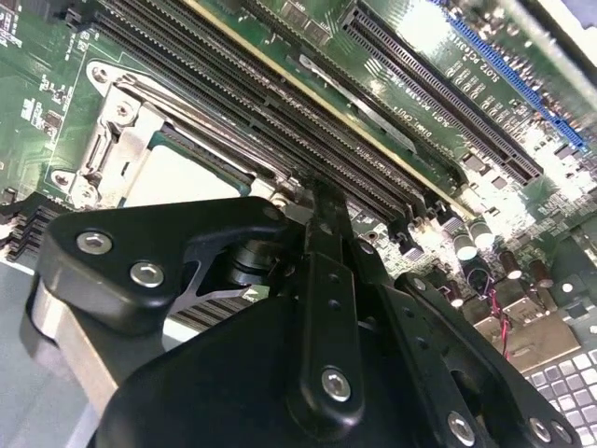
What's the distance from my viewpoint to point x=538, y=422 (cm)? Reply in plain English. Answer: The camera is 7.8 cm from point x=538, y=422.
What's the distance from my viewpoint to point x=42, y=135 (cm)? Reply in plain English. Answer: The camera is 15.2 cm from point x=42, y=135.
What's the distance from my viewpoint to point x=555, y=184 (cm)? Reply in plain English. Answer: The camera is 14.8 cm from point x=555, y=184.
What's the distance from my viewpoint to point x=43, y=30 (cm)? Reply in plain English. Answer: The camera is 12.6 cm from point x=43, y=30.
